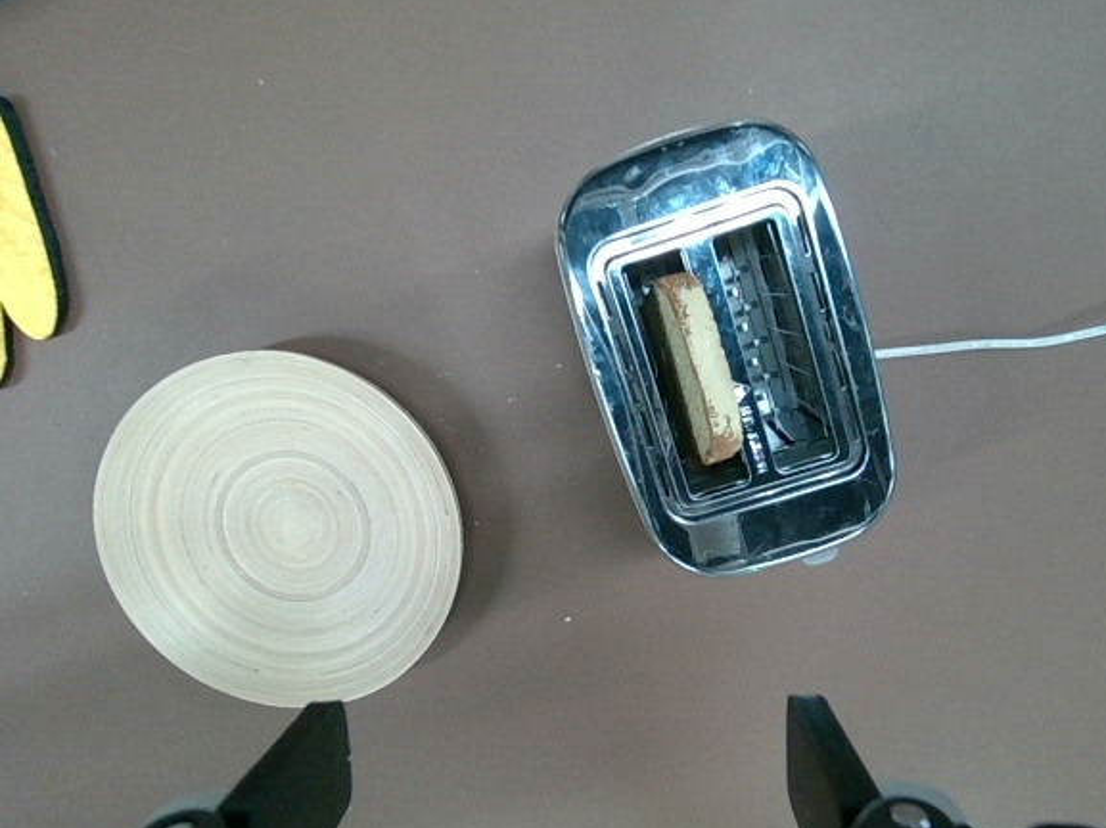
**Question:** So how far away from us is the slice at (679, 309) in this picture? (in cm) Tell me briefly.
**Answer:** The z-distance from the camera to the slice at (679, 309) is 38.0 cm.

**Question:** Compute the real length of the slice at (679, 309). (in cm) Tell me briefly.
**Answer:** The object referred to as the slice at (679, 309) is roughly 10.3 cm long.

